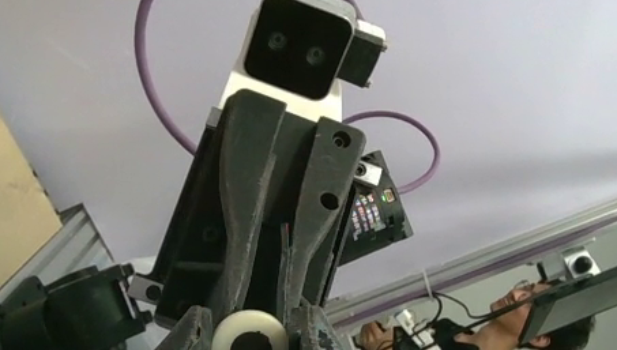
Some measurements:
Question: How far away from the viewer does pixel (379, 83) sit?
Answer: Roughly 0.788 meters from the viewpoint.

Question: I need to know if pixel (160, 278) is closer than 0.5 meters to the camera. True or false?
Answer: true

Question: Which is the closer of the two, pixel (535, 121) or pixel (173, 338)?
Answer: Pixel (173, 338), I think.

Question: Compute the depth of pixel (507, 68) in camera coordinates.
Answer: Roughly 0.786 meters from the viewpoint.

